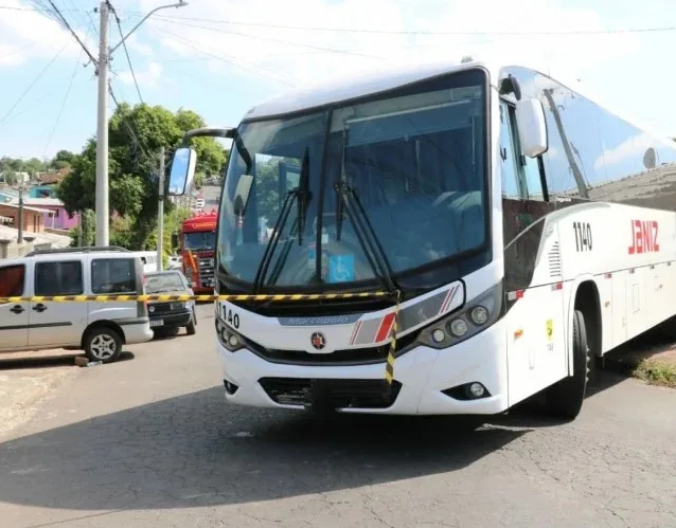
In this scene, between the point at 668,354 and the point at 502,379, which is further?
the point at 668,354

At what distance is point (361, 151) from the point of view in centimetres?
593

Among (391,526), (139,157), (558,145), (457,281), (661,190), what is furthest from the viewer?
(139,157)

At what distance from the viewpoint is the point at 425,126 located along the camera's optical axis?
577 cm

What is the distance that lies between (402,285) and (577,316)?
7.80 feet

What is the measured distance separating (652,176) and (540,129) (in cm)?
551

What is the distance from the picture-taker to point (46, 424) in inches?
320

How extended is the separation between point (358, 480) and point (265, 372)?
1.17m

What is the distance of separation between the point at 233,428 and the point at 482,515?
331 centimetres

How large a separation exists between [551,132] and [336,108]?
7.43 feet

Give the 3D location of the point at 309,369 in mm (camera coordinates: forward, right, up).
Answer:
(5734, -216, -817)

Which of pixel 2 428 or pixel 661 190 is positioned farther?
pixel 661 190

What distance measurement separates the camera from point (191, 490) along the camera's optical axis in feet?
17.2

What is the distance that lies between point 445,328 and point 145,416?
423 centimetres

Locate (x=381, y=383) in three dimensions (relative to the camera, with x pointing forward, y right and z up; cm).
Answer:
(550, 32, -88)

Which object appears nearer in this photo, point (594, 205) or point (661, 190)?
point (594, 205)

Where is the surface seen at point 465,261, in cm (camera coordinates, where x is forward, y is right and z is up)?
(537, 92, 2)

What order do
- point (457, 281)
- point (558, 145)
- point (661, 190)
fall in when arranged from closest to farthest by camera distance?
1. point (457, 281)
2. point (558, 145)
3. point (661, 190)

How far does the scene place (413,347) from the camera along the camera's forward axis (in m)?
5.43

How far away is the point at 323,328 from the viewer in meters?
5.67

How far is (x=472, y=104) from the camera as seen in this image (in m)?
5.65

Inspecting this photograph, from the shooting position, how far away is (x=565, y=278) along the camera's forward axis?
21.8 feet

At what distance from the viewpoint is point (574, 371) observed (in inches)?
270
